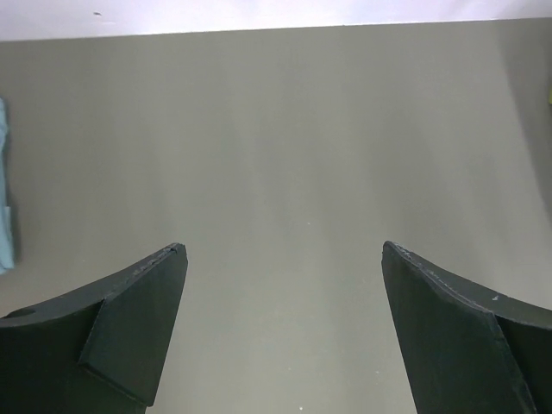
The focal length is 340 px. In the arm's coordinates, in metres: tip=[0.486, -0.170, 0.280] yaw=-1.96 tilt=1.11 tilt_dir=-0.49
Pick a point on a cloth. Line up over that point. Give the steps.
Cloth: pixel (6, 241)
Going straight down, the gripper lands at: (243, 272)
Gap right in the image: about -0.239 m
Gap up in the image: about 0.027 m
Image right, in the arm's axes = (cos(yaw), sin(yaw)) = (cos(-1.96), sin(-1.96)) = (-0.379, -0.925)
Image up, in the arm's axes = (-sin(yaw), cos(yaw)) = (0.925, -0.379)
Move = gap right * image right + gap up * image up = -0.239 * (-0.379, -0.925) + 0.027 * (0.925, -0.379) = (0.116, 0.211) m
Goal = tip + move = (0.486, -0.170) + (0.116, 0.211) = (0.602, 0.041) m
Length of the move = sqrt(0.116^2 + 0.211^2) = 0.241 m
Lined up to begin with (within 0.02 m)? 0.241 >= 0.02, so no
